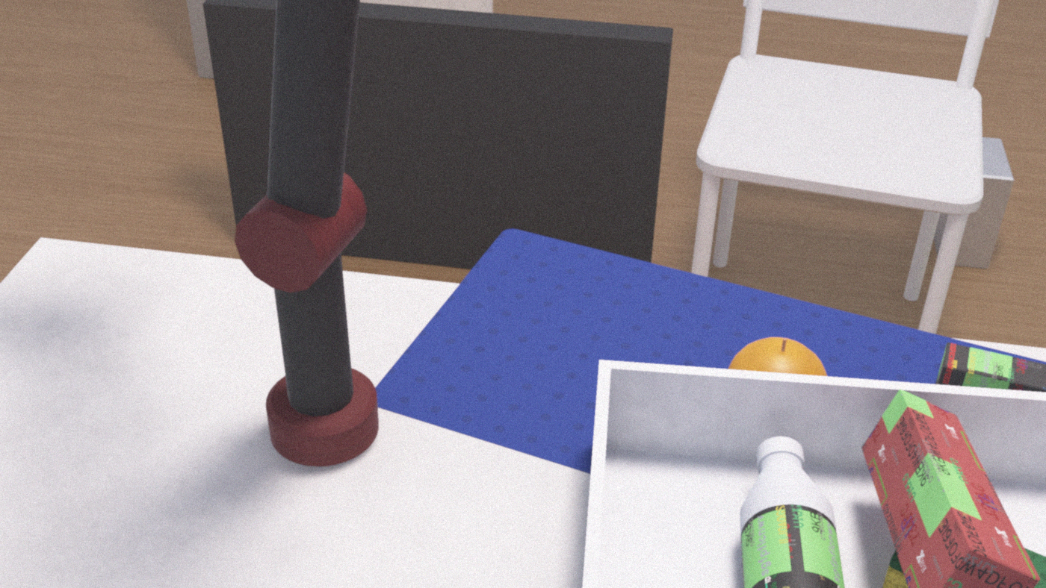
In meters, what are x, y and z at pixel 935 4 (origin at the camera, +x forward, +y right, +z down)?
(2.065, 0.700, -0.493)

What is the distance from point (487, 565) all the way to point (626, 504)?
102mm

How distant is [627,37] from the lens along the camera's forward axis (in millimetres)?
2107

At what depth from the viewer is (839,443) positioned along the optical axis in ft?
2.66

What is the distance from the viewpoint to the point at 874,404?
2.584 ft

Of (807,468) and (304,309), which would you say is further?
(807,468)

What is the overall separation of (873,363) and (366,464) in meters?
0.39

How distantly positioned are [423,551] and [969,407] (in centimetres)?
36.1

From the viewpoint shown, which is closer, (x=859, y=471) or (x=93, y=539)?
(x=93, y=539)

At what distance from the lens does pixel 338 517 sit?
0.78 metres

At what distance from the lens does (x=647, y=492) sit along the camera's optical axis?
2.628 feet

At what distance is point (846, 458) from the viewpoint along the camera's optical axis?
81.8cm

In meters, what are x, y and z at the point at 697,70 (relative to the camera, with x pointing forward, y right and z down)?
(3.207, 0.460, -0.591)

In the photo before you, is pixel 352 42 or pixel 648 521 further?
pixel 648 521

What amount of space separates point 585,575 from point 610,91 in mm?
1608

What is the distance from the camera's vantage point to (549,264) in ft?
3.33

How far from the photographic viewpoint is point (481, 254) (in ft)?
7.96

